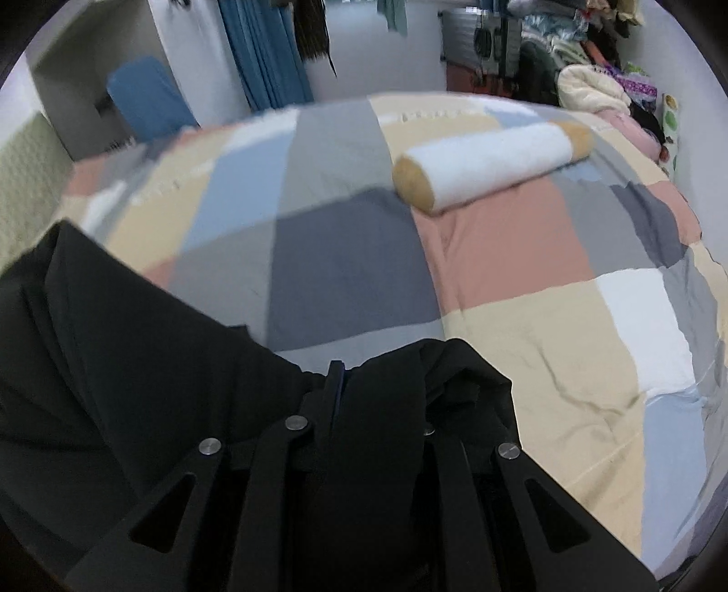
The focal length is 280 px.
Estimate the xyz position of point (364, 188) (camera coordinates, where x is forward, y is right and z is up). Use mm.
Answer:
(336, 5, 141)

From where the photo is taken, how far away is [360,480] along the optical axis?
0.068 meters

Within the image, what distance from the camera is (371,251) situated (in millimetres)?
284

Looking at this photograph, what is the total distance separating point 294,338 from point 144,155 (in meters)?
0.858

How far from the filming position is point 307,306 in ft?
0.868

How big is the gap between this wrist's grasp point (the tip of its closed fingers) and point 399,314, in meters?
0.122

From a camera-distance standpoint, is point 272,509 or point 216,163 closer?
point 272,509

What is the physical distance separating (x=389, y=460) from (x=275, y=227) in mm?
312

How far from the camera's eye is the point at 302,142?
43.8cm

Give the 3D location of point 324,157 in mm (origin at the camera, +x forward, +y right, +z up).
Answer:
(398, -56, 225)

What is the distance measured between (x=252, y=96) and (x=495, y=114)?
5.692 feet

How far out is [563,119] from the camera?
0.452 metres

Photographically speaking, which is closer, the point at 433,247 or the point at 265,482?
the point at 265,482

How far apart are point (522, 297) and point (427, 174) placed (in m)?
0.155

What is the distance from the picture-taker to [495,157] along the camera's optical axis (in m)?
0.277

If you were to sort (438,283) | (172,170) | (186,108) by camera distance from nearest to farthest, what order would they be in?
(438,283) < (172,170) < (186,108)

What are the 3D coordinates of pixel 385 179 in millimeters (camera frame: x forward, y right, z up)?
(349, 33, 161)

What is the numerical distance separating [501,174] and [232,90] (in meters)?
1.796

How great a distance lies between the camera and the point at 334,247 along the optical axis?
0.973ft

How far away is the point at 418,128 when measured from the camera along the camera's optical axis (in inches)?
16.66

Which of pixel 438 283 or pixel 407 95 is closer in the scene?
pixel 438 283

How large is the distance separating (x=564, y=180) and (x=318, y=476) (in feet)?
1.567

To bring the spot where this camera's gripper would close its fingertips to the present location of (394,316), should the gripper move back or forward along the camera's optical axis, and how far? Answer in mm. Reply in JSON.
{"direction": "forward", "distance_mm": 116}

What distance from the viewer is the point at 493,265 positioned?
0.262 metres

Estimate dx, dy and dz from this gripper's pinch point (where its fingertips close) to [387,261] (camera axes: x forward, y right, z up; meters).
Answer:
(0.144, 0.026, 0.075)

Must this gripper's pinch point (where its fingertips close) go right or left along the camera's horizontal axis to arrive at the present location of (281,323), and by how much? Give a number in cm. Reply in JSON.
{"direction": "left", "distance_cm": 7.7}

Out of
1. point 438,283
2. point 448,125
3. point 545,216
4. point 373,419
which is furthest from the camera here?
point 448,125
